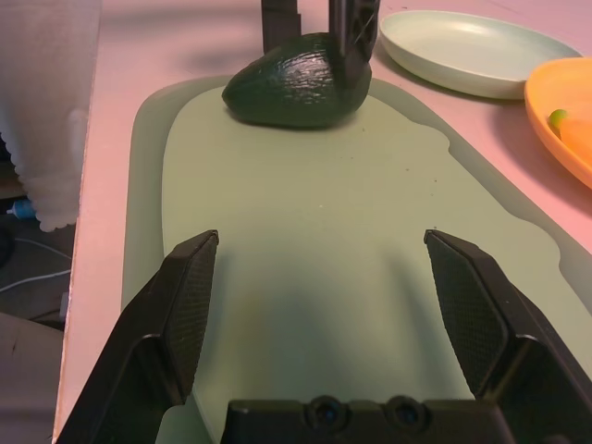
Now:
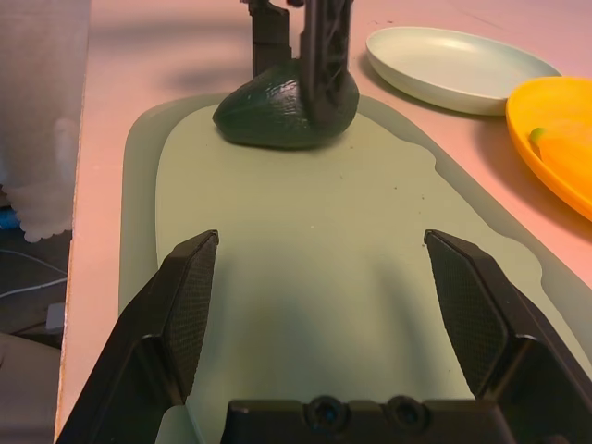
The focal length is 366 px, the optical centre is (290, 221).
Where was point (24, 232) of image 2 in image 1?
[39, 222]
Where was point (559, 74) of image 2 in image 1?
[581, 56]
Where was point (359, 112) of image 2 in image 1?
[370, 94]
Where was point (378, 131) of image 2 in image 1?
[390, 114]
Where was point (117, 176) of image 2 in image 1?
[124, 155]
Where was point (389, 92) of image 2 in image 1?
[403, 75]
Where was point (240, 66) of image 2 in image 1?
[250, 45]
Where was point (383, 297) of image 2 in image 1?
[392, 277]
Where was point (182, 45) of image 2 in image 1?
[193, 30]
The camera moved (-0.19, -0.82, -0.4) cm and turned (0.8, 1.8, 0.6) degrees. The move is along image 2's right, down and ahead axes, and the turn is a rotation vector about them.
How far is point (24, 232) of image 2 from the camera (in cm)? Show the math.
Match in image 1: (39, 222)
Lens distortion: small
With the camera's turn undone = (39, 222) rotated by (-0.8, -1.8, -0.6) degrees = (22, 230)
Shift in x = 22 - 24 = -2 px, too small to triangulate
Estimated depth: about 103.4 cm
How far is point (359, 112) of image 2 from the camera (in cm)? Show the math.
Match in image 1: (370, 94)
Lens distortion: small
With the camera's turn undone = (370, 94) rotated by (-0.8, -1.8, -0.6) degrees = (356, 100)
Shift in y = 100 - 112 = -12 px
Pixels from centre = 100 - 221 = -121 px
Depth = (focal length * move down - pixels from centre * move ahead) / shift = (366 * (-0.82) - (-121) * (-0.4)) / (-12) = (-300.12 - 48.4) / (-12) = -348.52 / (-12) = 29.0 cm
